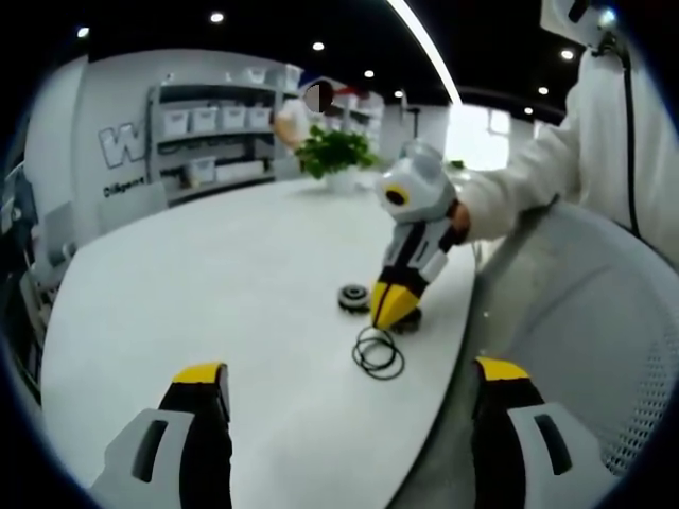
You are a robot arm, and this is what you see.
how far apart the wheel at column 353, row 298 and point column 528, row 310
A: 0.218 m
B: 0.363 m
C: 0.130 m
A
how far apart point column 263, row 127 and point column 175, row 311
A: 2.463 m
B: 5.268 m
A
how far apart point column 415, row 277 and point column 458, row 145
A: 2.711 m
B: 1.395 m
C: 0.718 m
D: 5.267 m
D
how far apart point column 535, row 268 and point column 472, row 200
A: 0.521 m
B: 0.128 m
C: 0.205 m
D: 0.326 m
B
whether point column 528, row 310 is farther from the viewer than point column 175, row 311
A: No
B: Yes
A
